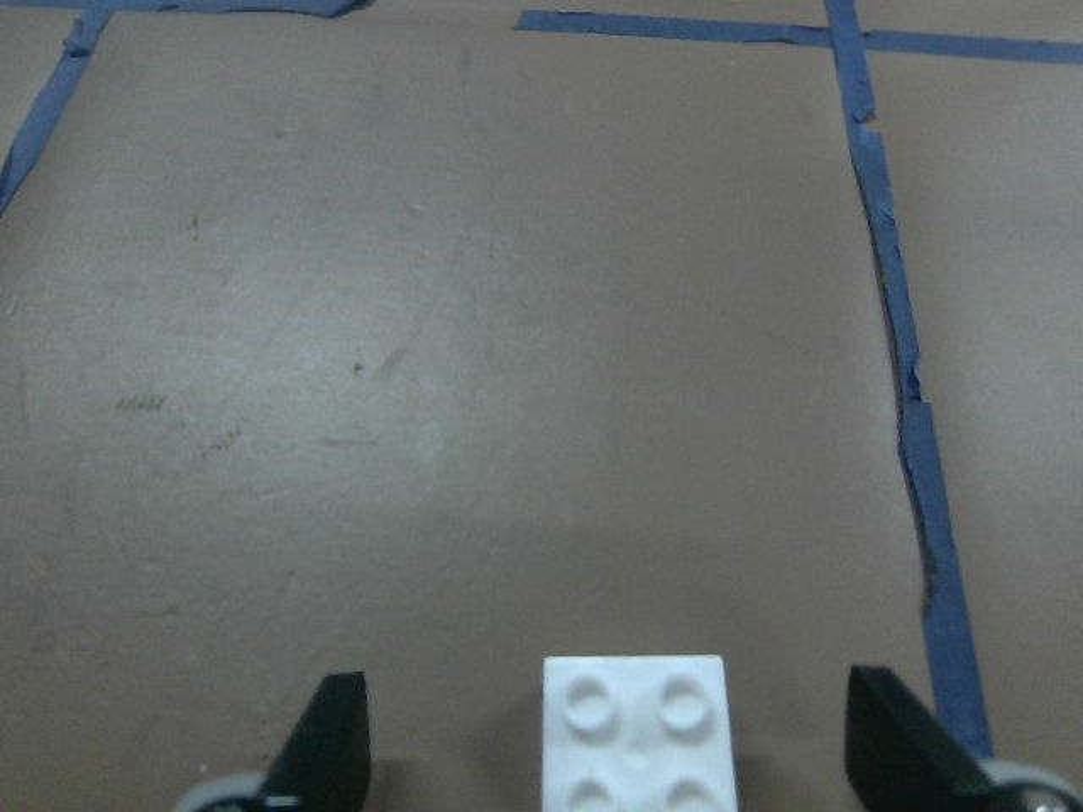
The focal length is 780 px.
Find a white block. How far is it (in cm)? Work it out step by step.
Pixel: (633, 726)
Edge pixels: (544, 734), (730, 734)
Size in the image = 730 - 544 = 186 px
Physical size ≈ 3.1 cm
Distance from the camera = focal length · physical size / size in the image = 780 · 3.1 / 186 = 13.0 cm
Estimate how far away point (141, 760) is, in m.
0.15
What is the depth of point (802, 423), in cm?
18.5
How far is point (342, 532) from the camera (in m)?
0.17
